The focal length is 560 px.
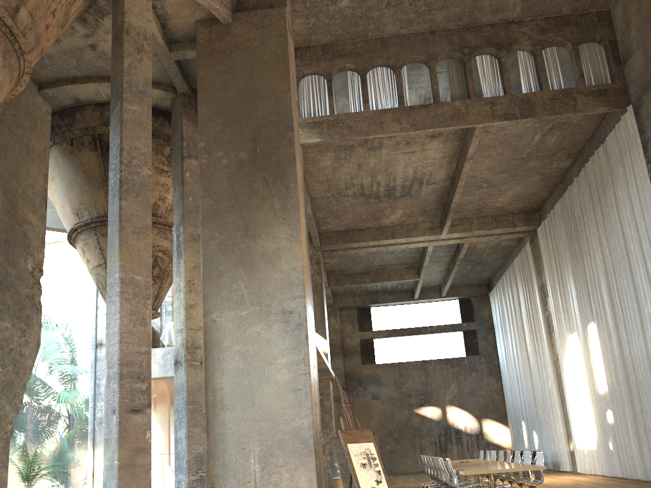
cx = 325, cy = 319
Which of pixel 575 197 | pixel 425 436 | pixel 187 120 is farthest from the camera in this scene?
pixel 425 436

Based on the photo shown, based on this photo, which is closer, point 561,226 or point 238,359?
point 238,359

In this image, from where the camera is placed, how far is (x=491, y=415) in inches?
1110

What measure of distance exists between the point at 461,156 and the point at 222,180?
11331 mm

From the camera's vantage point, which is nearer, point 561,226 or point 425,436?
point 561,226

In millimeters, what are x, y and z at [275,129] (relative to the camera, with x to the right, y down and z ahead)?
(-558, -2126, 6241)

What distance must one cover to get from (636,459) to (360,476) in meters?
11.9

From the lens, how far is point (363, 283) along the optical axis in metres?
26.1

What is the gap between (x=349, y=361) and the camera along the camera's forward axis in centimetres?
2942

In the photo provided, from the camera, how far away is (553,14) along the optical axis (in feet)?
45.8

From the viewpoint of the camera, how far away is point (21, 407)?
151 ft

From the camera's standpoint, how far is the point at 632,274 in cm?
1364

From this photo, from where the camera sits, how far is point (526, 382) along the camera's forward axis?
23.5 meters

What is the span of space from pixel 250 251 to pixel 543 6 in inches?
475

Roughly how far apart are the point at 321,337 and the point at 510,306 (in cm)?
985

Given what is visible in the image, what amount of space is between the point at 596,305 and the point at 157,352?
39.5 ft

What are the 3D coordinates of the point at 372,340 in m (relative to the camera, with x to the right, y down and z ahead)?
(2.47, 1.13, 29.56)

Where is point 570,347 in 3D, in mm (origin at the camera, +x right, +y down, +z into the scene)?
(7988, 925, 18210)

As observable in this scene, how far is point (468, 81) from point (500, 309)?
1486 cm

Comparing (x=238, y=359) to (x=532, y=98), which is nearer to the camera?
(x=238, y=359)

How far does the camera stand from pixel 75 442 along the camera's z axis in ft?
160

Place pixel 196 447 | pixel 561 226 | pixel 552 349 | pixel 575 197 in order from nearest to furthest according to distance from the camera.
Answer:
pixel 196 447 → pixel 575 197 → pixel 561 226 → pixel 552 349

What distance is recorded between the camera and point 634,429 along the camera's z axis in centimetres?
1409
